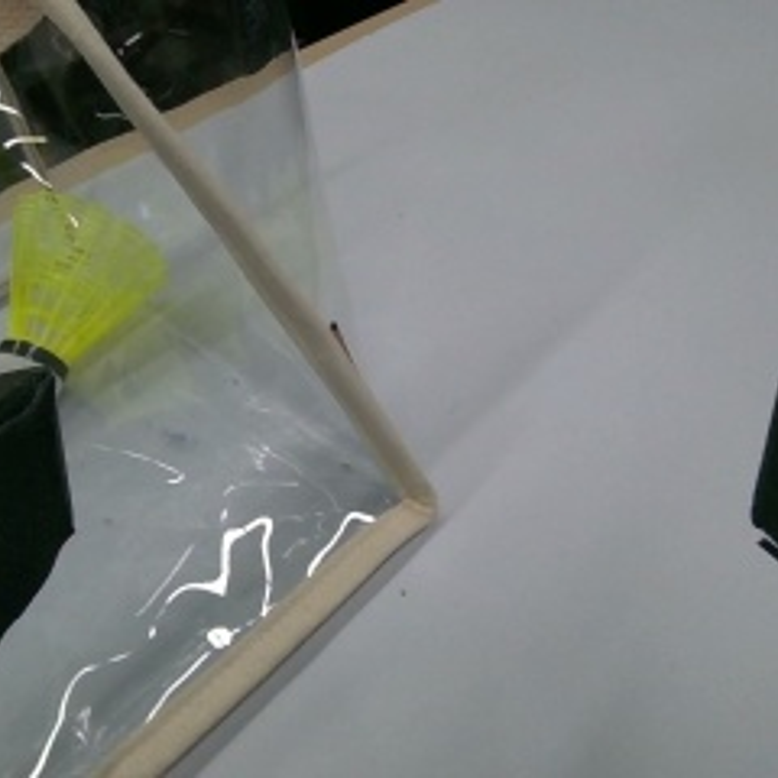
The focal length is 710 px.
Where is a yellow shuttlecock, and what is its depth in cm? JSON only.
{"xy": [89, 267], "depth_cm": 27.5}
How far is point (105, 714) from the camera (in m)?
0.175
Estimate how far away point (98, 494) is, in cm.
23.2
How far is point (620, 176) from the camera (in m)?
0.335
